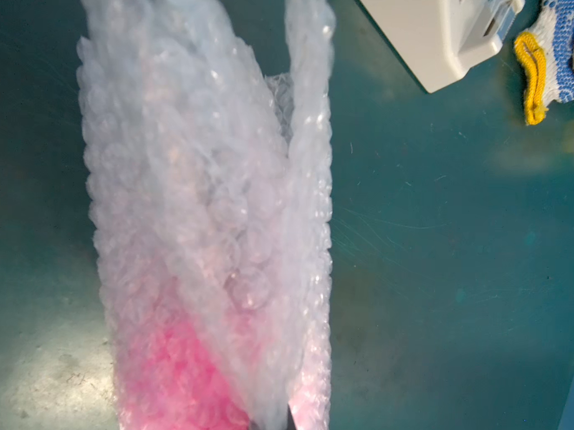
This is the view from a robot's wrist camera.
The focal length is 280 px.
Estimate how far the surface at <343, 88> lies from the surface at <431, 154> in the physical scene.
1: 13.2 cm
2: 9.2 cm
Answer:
2
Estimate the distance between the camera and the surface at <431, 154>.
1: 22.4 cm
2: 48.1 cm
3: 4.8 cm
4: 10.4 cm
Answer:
1
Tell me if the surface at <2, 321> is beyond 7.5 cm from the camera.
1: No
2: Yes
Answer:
2
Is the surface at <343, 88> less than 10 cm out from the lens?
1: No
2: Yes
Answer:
1
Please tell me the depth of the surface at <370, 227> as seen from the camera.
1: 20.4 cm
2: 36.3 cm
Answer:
1
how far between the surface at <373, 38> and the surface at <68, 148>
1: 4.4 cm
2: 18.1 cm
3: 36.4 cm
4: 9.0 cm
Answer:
2
